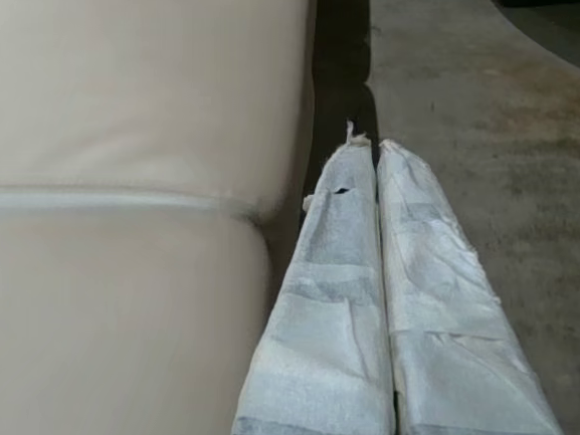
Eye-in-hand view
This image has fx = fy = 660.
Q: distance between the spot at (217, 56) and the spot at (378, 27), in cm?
approx 91.5 centimetres
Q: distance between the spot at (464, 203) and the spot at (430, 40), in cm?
approx 49.3 centimetres
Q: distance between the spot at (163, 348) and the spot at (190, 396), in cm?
approx 3.4 centimetres
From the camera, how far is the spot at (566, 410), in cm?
79.7 centimetres, roughly.
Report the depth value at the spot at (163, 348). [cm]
I'd estimate 36.2 centimetres.
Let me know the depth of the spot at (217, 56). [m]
0.564 metres from the camera.
